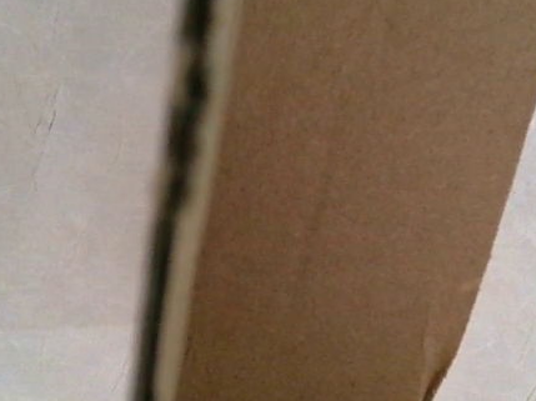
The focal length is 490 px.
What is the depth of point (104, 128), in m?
0.189
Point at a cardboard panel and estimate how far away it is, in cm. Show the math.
Pixel: (341, 266)
Endpoints: (208, 226), (484, 272)
Size in pixels = √((484 − 208)² + (272 − 226)²) = 280 px
True size ≈ 3.5 cm
Depth = focal length × true size ÷ size in pixels = 490 × 3.5 ÷ 280 = 6.1 cm
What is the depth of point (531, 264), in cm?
21.1
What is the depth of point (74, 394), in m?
0.208
